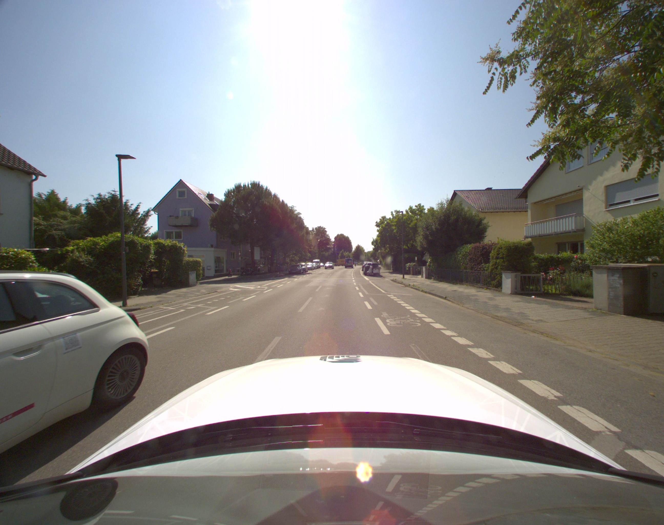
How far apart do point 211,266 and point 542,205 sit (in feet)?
111

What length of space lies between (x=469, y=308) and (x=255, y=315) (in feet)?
22.9

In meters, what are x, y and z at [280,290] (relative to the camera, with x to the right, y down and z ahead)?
(-3.08, 1.59, 13.57)

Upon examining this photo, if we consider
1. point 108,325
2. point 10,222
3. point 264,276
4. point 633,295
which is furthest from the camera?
point 264,276

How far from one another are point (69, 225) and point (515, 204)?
123 feet

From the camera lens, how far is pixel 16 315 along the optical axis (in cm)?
181

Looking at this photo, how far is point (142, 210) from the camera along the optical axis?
16.6m

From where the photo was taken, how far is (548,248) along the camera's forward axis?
19337 millimetres

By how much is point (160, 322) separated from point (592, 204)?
70.1 ft

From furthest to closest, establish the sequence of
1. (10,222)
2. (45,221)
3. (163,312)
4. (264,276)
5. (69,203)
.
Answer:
(264,276) > (69,203) > (45,221) > (10,222) > (163,312)

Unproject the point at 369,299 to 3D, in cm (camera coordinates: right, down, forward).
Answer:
(131, 152, 1001)

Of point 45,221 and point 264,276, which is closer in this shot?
point 45,221

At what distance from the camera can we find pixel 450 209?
19.3 metres

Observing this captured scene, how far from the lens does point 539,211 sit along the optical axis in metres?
19.4

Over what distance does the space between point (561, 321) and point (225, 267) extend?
37.2m

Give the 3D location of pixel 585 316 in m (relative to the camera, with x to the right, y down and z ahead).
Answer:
(6.42, 1.41, 6.40)

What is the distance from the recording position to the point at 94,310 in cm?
253

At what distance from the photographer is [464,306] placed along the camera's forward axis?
8775mm

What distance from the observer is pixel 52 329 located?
2.13 meters

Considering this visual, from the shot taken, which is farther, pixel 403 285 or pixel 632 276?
pixel 403 285

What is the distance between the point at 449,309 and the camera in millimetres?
7997

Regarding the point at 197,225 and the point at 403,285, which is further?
the point at 197,225

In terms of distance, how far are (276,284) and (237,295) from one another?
6.25 meters
